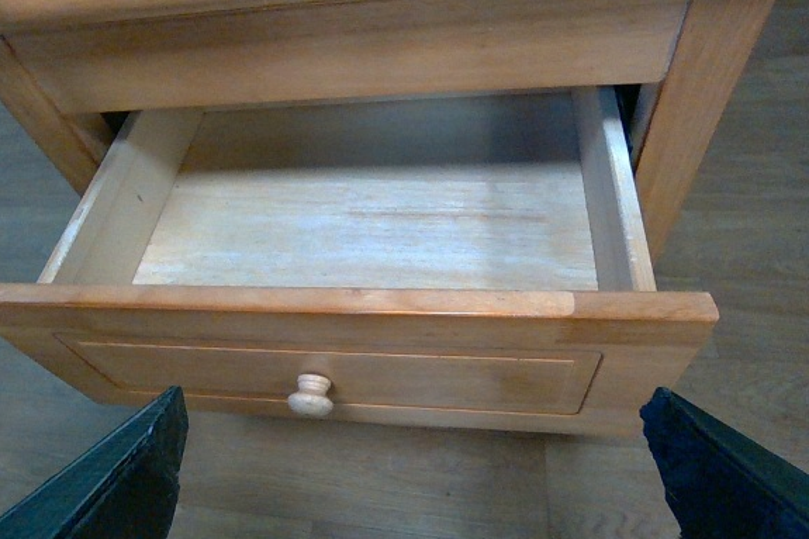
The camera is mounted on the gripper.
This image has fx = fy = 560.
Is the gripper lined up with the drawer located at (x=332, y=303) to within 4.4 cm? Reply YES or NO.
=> NO
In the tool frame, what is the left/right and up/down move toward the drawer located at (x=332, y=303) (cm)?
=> 2.0 cm left; 6.4 cm down
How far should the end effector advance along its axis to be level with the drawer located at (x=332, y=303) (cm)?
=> 13.0 cm
